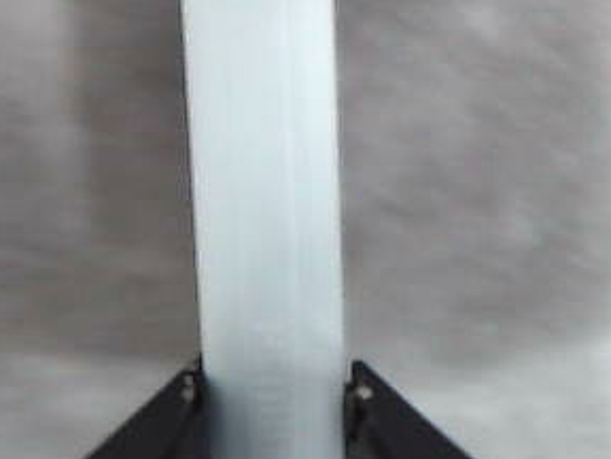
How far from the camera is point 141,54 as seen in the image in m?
0.13

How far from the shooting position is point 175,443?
10.6cm

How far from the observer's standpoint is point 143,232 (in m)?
0.14

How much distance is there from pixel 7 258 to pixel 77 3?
0.124 feet

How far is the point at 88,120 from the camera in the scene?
136 millimetres

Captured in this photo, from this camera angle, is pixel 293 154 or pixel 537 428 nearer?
pixel 293 154

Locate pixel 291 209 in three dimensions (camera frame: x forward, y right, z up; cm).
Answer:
(11.3, -0.2, 0.2)

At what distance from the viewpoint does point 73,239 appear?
138mm

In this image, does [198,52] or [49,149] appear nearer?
[198,52]

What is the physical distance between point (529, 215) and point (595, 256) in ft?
0.04

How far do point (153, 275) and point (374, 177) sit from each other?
0.04 m

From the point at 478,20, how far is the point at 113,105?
5.3 cm

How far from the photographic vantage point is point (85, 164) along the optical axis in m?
0.14

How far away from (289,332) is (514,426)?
0.05m

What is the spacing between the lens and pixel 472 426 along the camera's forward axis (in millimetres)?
142

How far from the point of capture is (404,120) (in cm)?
13.6

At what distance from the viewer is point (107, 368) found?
0.14 metres

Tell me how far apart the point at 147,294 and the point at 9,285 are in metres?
0.02

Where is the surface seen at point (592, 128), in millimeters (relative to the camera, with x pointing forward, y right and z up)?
(137, 41, 14)

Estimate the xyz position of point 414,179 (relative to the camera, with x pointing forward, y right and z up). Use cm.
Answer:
(13.8, 1.6, 0.7)

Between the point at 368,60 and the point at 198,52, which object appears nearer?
the point at 198,52
